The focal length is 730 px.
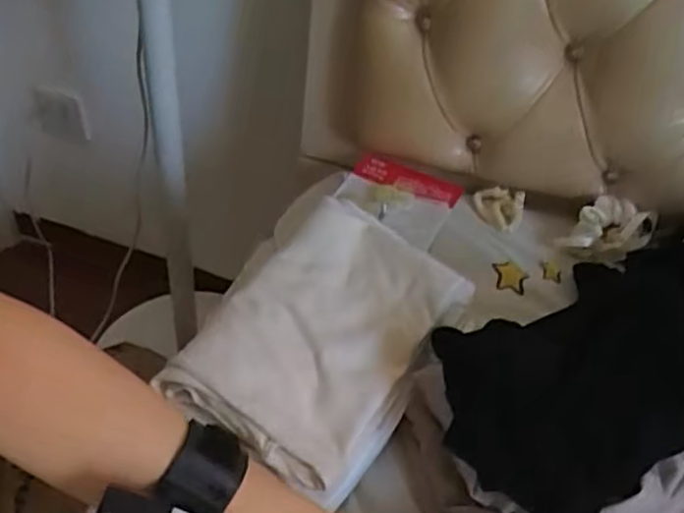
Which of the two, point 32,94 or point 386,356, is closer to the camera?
point 386,356

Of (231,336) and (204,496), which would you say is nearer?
(204,496)

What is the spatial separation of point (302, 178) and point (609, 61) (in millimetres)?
382

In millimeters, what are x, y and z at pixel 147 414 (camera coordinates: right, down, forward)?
(-95, 77, 355)

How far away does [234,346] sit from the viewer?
1.791 ft

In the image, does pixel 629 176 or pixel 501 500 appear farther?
pixel 629 176

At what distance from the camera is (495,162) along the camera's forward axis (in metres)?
0.803

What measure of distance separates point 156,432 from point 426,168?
554 mm

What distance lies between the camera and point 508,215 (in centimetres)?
78.3

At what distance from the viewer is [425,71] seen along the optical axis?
0.867 m

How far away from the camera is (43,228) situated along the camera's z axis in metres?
1.288

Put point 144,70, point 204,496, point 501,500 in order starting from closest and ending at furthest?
point 204,496 → point 501,500 → point 144,70

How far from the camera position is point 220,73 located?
82.1 centimetres

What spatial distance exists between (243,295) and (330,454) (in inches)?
5.83

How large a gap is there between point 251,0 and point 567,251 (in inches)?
15.74

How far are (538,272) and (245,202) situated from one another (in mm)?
455

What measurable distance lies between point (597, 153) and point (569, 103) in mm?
64

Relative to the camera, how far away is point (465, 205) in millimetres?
792

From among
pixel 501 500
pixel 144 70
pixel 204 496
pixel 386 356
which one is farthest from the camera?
pixel 144 70

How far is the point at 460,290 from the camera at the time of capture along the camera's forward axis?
2.027ft

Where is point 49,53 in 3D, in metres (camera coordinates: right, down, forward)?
(-0.417, -0.289, 1.036)

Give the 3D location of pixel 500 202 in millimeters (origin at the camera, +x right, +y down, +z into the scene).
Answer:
(174, -59, 798)

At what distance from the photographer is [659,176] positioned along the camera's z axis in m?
0.752
